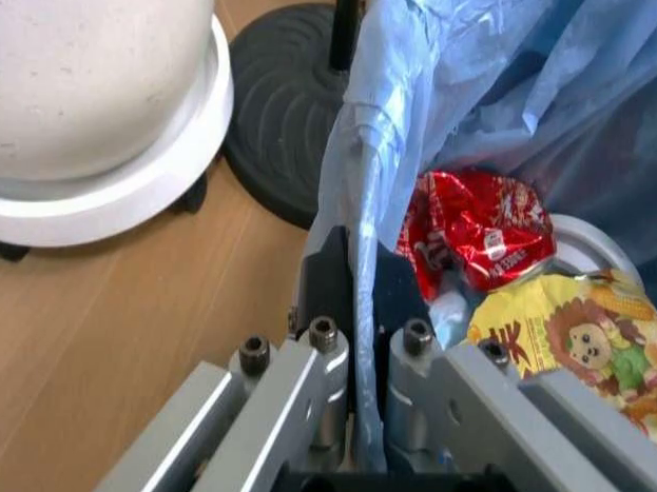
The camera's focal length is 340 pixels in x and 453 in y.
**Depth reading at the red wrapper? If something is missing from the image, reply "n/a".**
Approximately 0.202 meters.

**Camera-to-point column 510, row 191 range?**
Approximately 0.211 meters.

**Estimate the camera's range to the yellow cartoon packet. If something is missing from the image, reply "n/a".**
Approximately 0.182 meters.

